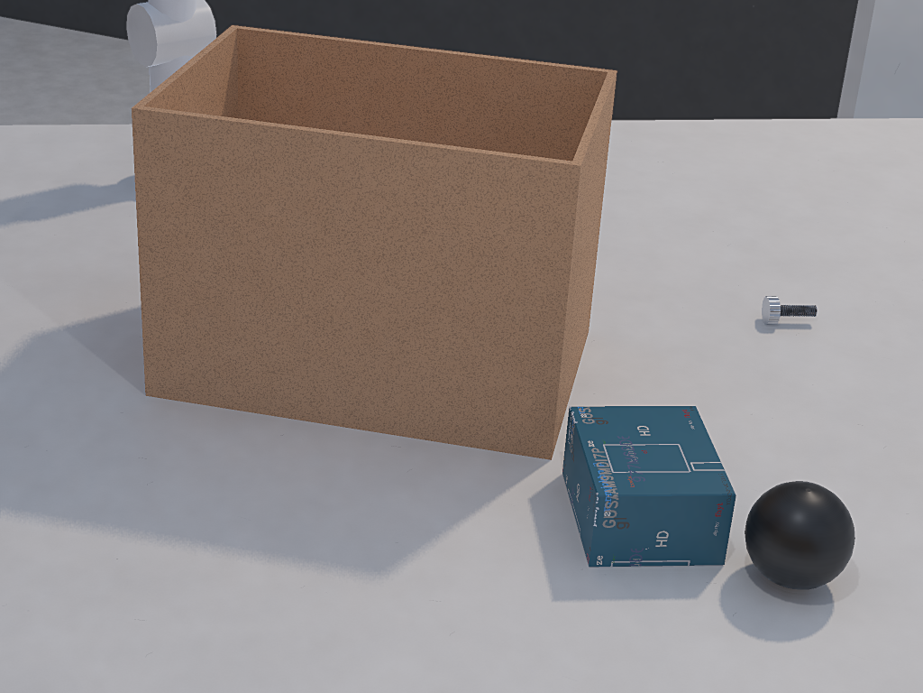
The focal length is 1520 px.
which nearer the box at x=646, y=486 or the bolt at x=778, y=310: the box
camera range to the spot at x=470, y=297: 1.02 meters
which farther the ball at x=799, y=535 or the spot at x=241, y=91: the spot at x=241, y=91
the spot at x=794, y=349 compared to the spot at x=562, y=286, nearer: the spot at x=562, y=286
